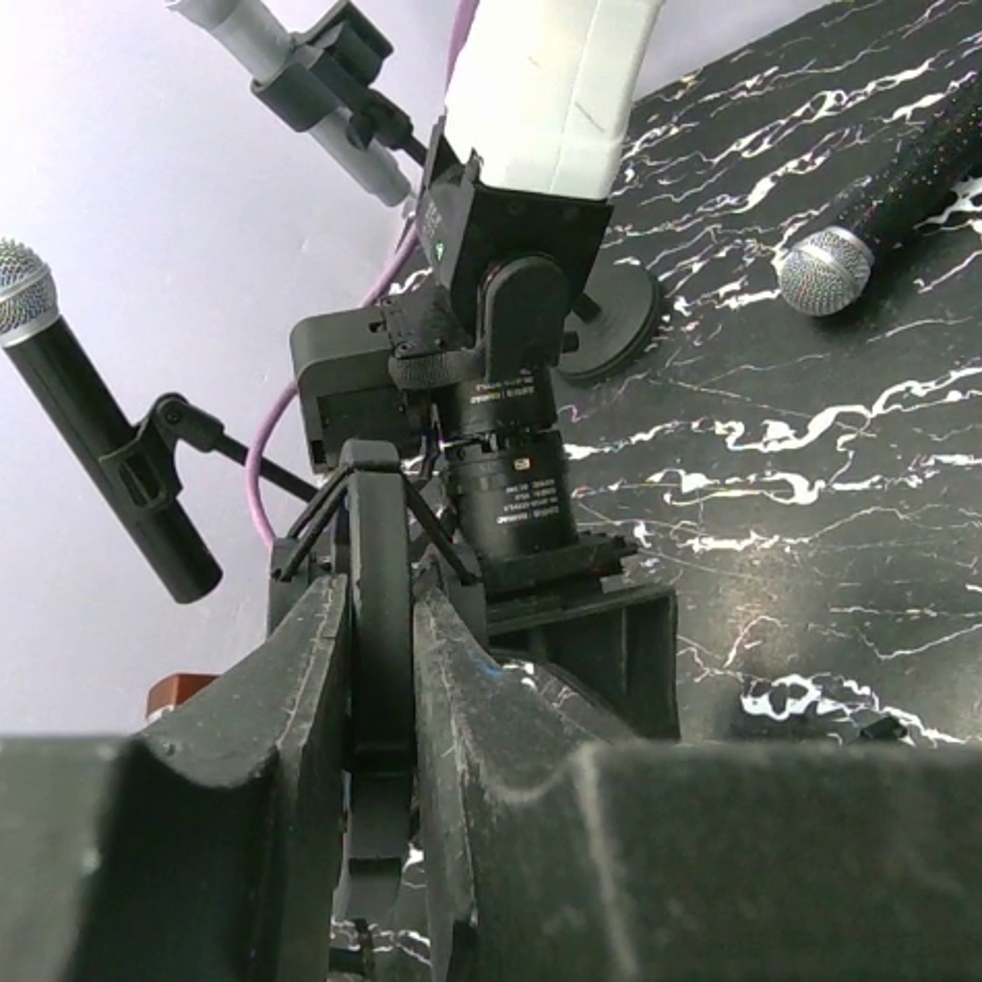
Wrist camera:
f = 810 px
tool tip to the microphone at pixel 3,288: 34.0 centimeters
